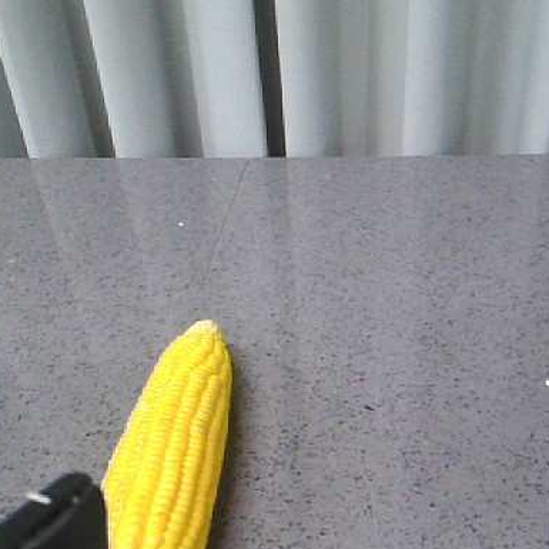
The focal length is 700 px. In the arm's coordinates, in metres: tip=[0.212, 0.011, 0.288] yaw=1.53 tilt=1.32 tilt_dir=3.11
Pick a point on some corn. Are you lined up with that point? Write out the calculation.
Corn: at (161, 478)
Where the gripper would land if lowered vertically: below the picture
Gap right in the picture ~ -0.083 m
Gap up in the picture ~ 0.134 m
Picture right, in the arm's axes = (cos(yaw), sin(yaw)) = (cos(1.53), sin(1.53)) = (0.041, 0.999)
Picture up, in the arm's axes = (-sin(yaw), cos(yaw)) = (-0.999, 0.041)
Move = gap right * picture right + gap up * picture up = -0.083 * (0.041, 0.999) + 0.134 * (-0.999, 0.041) = (-0.137, -0.077) m
Target = tip + move = (0.212, 0.011) + (-0.137, -0.077) = (0.075, -0.066) m
Distance to move = sqrt((-0.137)**2 + (-0.077)**2) = 0.157 m
Lined up (within 0.02 m)? 0.157 >= 0.02, so no
